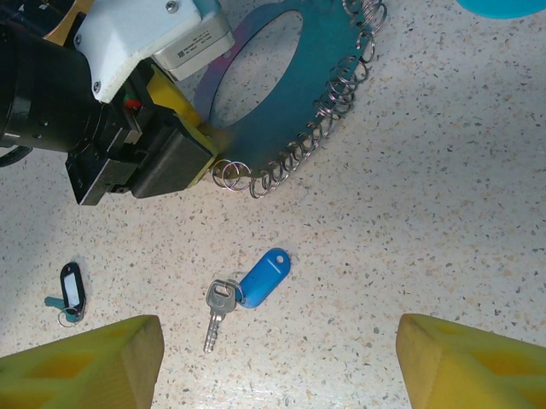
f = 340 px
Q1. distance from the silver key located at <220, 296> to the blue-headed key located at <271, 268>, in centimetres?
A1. 4.6 centimetres

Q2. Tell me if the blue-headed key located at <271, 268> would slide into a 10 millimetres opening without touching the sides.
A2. no

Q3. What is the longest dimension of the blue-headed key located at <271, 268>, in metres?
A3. 0.050 metres

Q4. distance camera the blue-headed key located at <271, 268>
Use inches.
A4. 9.3 inches

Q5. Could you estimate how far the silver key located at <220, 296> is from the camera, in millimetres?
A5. 248 millimetres

